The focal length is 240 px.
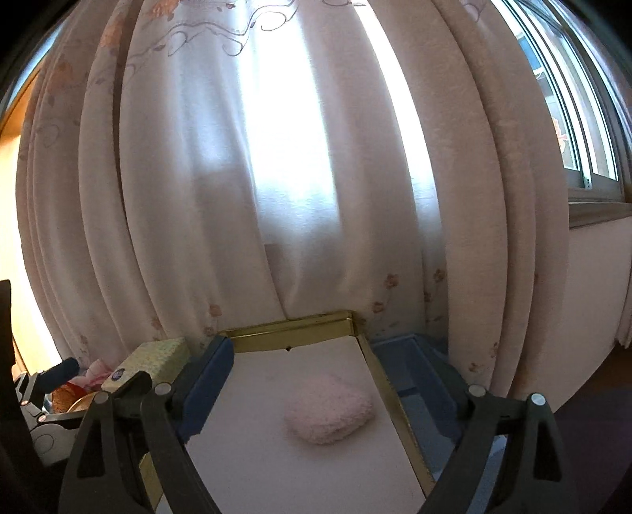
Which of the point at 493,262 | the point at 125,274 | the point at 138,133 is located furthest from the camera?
the point at 125,274

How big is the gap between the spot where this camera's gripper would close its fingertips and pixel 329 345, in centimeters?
20.3

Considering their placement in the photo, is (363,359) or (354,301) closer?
(363,359)

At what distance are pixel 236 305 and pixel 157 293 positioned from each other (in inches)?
4.81

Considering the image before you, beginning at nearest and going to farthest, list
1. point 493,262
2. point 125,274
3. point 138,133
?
point 493,262 < point 138,133 < point 125,274

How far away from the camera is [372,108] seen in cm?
22.2

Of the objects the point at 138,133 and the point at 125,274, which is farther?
the point at 125,274

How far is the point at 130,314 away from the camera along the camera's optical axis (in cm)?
29.1

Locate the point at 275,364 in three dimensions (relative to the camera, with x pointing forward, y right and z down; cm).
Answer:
(30.1, -5.8, 12.1)

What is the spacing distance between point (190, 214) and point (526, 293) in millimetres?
368

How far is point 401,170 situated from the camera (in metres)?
0.25

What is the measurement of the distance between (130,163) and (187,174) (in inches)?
4.04

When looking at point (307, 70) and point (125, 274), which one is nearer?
point (307, 70)

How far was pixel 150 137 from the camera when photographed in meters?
0.22

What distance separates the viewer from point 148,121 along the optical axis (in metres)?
0.21

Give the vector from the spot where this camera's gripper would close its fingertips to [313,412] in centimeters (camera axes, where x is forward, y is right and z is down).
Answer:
(4.7, -0.6, 7.8)

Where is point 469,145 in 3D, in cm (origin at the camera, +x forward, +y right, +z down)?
(14.9, 12.1, -10.3)

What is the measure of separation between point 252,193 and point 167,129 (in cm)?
14.8

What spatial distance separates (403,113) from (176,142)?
0.899 ft

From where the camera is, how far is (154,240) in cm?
26.7

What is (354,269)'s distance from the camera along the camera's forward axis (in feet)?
0.96

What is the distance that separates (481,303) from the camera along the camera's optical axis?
0.607 ft

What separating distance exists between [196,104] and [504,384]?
1.568 ft

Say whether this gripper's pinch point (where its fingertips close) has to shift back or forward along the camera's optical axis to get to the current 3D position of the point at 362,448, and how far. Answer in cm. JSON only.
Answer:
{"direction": "forward", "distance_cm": 2.8}

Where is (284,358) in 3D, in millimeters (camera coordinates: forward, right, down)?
(314, -46, 115)

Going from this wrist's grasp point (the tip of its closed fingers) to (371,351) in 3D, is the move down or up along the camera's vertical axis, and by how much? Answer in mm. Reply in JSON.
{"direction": "down", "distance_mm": 42}

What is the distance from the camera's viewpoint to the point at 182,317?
0.31 meters
